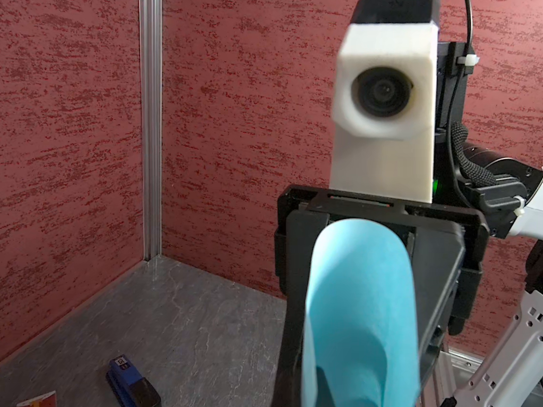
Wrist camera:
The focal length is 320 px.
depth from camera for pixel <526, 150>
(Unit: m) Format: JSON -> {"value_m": 0.579}
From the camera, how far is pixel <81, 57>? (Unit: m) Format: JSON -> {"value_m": 0.638}
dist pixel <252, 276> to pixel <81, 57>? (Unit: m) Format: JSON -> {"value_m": 0.592}
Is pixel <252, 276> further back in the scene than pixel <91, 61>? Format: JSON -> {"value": true}
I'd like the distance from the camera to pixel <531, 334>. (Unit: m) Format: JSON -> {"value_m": 0.370}
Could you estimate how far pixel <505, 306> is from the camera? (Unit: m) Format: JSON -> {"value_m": 0.681}
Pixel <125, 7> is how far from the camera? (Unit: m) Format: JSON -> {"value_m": 0.700}
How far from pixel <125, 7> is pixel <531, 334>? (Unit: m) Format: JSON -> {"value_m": 0.877}
